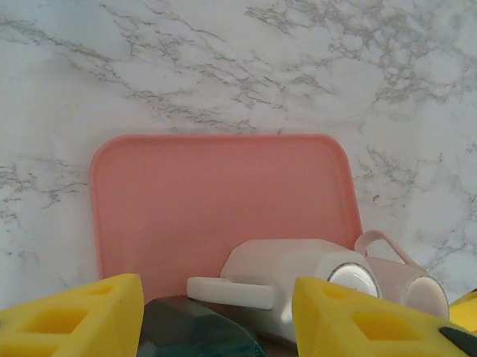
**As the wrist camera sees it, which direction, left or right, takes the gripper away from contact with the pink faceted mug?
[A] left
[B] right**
[A]

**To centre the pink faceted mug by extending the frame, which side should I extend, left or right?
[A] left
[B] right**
[B]

